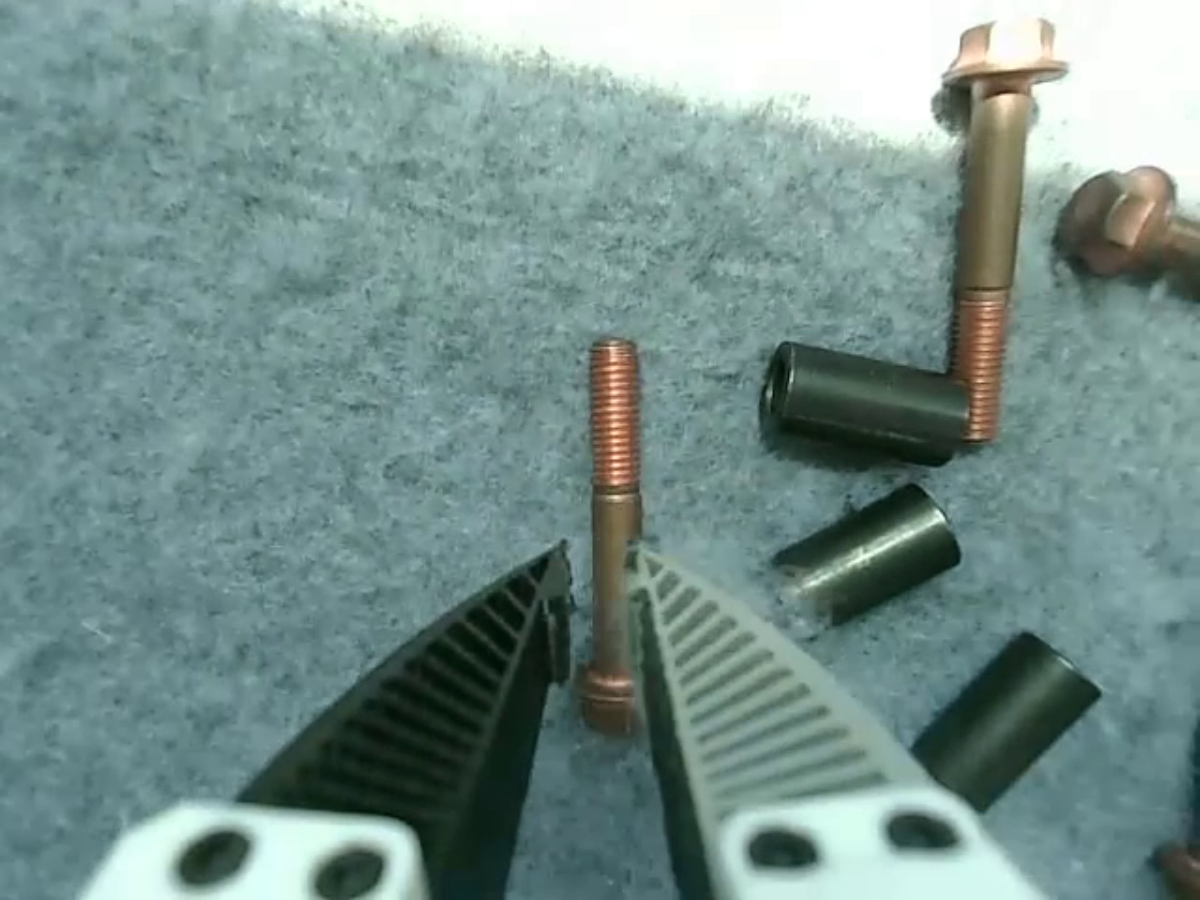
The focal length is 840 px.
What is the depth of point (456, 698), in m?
0.10
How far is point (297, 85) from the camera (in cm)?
15.3
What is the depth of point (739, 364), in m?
0.16
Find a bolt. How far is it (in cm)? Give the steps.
Location: (615, 450)
Endpoints: (605, 732), (617, 340)
Size in the image = sqrt((617 - 605)^2 + (732 - 340)^2) = 392 px
Physical size: about 7.5 cm
Distance from the camera = focal length * physical size / size in the image = 840 * 7.5 / 392 = 16.1 cm
